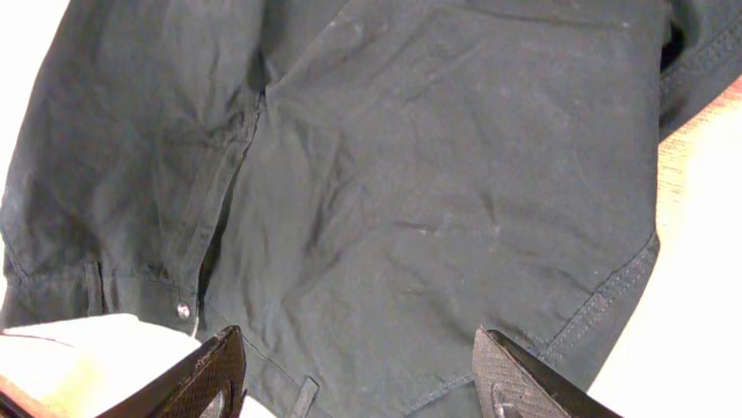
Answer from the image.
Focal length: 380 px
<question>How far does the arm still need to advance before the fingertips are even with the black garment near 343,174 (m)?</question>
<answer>About 0.191 meters</answer>
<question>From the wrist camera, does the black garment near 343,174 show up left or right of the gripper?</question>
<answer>Left</answer>
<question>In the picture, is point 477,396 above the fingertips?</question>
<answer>No</answer>
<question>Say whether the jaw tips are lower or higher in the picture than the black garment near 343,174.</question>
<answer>Lower</answer>
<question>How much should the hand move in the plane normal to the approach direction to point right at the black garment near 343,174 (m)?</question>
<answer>Left: 0.019 meters / down: 0.022 meters</answer>
